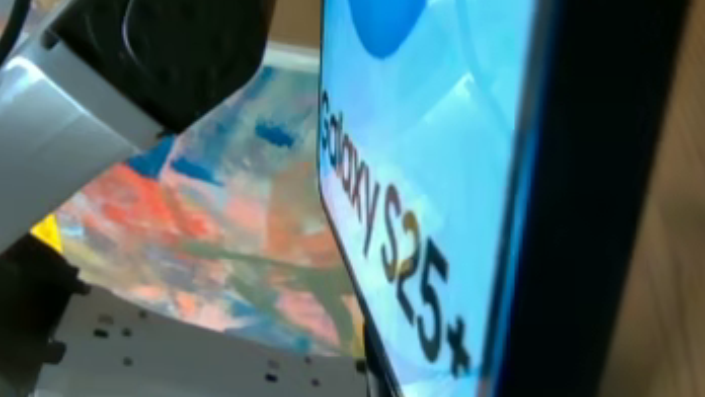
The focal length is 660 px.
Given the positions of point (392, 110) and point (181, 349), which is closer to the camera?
point (392, 110)

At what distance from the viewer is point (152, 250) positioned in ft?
3.942

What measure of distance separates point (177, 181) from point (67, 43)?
0.859 metres

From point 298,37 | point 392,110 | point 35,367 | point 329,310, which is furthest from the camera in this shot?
point 329,310

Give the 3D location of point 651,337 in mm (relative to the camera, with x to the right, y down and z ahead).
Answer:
(182, 84, 389)

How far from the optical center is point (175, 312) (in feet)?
4.324

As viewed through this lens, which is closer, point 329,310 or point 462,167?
point 462,167

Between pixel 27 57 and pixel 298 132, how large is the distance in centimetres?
75.2

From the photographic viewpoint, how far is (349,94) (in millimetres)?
89

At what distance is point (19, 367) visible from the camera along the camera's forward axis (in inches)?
14.27

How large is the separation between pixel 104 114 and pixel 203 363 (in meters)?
0.205

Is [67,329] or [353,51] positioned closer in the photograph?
[353,51]

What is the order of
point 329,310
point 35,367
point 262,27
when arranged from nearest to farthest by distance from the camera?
point 262,27
point 35,367
point 329,310

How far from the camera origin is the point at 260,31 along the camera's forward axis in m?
0.241

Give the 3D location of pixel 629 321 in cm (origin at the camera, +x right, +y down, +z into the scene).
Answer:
(18.1, 8.0, 41.8)

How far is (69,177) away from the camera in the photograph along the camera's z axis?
278 mm

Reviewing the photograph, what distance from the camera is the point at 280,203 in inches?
43.47

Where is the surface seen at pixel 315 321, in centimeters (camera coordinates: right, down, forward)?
(-7.3, 24.2, 129.2)

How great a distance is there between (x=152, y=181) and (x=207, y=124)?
0.528 ft

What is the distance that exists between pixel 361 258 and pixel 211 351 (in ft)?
1.190

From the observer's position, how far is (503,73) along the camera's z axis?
0.039 metres

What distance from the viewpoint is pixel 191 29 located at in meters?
0.235

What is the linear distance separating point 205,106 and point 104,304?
0.213 meters
